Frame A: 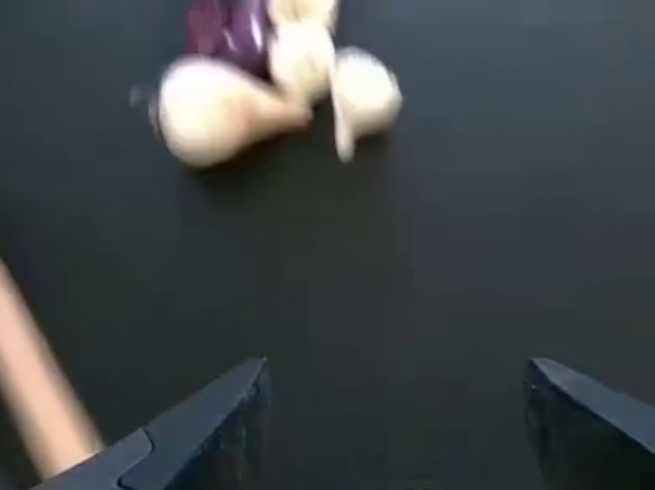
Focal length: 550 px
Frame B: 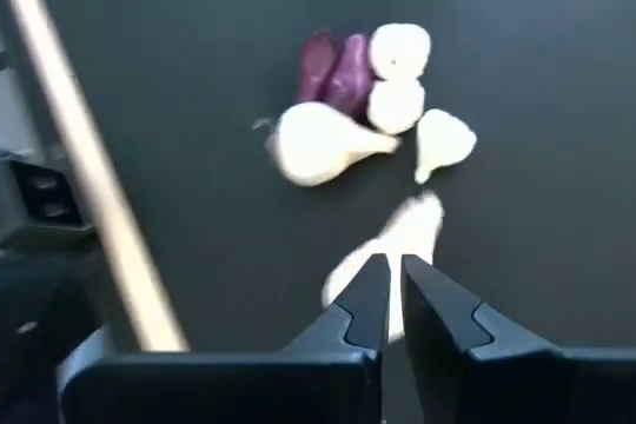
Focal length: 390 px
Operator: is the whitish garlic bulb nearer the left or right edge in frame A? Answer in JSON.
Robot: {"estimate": "left"}
